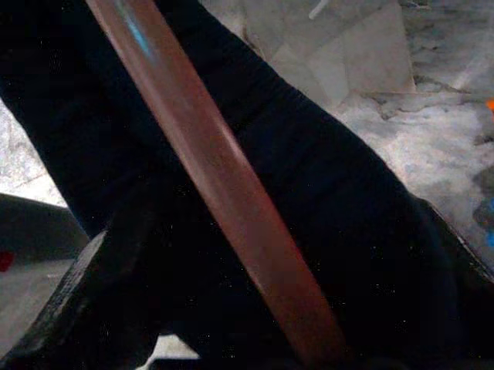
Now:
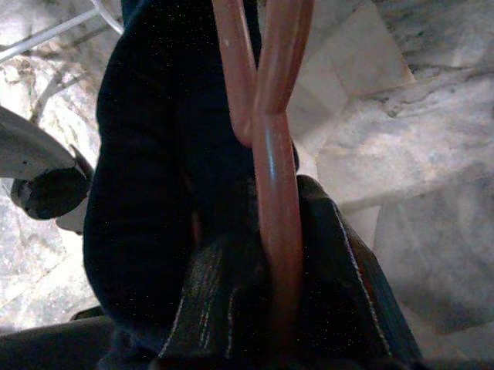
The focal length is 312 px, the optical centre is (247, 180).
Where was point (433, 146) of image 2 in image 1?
[413, 157]
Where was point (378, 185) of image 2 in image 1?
hidden
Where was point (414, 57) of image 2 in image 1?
[422, 69]
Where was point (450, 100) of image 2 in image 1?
[441, 118]
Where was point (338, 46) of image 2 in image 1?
[354, 39]
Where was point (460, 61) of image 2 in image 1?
[462, 84]
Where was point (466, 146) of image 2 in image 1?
[441, 164]
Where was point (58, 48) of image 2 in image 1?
out of view
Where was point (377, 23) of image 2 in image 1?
[398, 27]
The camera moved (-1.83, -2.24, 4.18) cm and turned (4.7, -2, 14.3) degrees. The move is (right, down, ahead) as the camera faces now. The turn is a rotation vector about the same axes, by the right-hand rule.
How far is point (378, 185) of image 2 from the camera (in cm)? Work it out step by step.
Match in image 1: hidden, so can't triangulate
Estimated depth ~ 78.0 cm
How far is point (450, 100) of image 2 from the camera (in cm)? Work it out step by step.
Match in image 1: (441, 118)
Lens distortion: small
Without the rotation = (441, 118) rotated by (-4.7, 2, -14.3) degrees = (434, 96)
Parallax in x = 434 - 450 = -16 px
Pixels from centre = 434 - 247 = 187 px
Depth = (focal length * move right - pixels from centre * move ahead) / parallax = (312 * (-1.83) - 187 * 4.18) / (-16) = (-570.96 - 781.66) / (-16) = -1352.62 / (-16) = 84.5 cm
